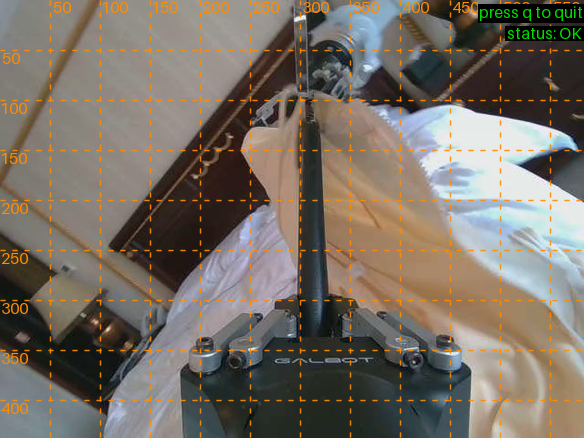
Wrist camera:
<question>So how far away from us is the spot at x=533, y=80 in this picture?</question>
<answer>It's roughly 126cm from the lens.</answer>
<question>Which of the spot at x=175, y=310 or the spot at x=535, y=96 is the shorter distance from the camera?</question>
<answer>the spot at x=535, y=96</answer>
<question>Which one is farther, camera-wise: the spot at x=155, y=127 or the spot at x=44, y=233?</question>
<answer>Looks like the spot at x=44, y=233.</answer>
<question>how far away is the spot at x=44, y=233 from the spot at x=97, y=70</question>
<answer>I'd say 124cm.</answer>
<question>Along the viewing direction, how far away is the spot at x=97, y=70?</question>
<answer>Roughly 194cm from the viewpoint.</answer>
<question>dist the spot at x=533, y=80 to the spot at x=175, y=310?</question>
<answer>Around 194cm.</answer>
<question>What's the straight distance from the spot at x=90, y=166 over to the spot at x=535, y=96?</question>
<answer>Roughly 231cm.</answer>
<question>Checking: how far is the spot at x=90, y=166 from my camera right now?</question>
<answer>That's 220cm.</answer>
